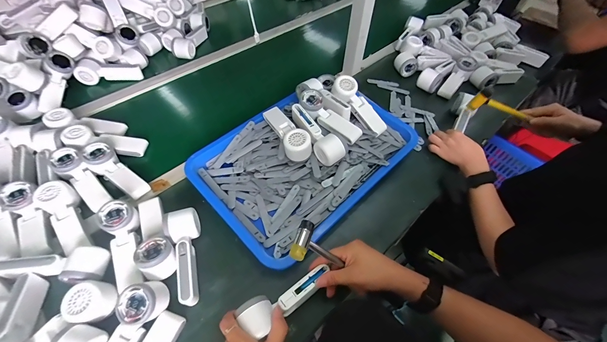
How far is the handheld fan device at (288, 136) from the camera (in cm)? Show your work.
Opposite edges: (274, 106), (306, 160)
Actual size ≈ 13.8 cm
Size in pixels = √((306 − 274)² + (160 − 106)²) = 63 px
Focal length ≈ 270 px
Distance from the camera = focal length × actual size / size in pixels = 270 × 13.8 / 63 = 59.1 cm
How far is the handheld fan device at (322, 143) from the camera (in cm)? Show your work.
Opposite edges: (296, 103), (334, 164)
Actual size ≈ 15.8 cm
Size in pixels = √((334 − 296)² + (164 − 103)²) = 72 px
Distance from the camera = focal length × actual size / size in pixels = 270 × 15.8 / 72 = 59.2 cm
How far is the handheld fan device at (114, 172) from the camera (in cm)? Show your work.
Opposite edges: (87, 145), (140, 197)
Actual size ≈ 15.6 cm
Size in pixels = √((140 − 87)² + (197 − 145)²) = 74 px
Distance from the camera = focal length × actual size / size in pixels = 270 × 15.6 / 74 = 56.9 cm
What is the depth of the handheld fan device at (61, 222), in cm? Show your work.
Opposite edges: (47, 182), (86, 246)
Actual size ≈ 14.1 cm
Size in pixels = √((86 − 47)² + (246 − 182)²) = 75 px
Distance from the camera = focal length × actual size / size in pixels = 270 × 14.1 / 75 = 50.8 cm
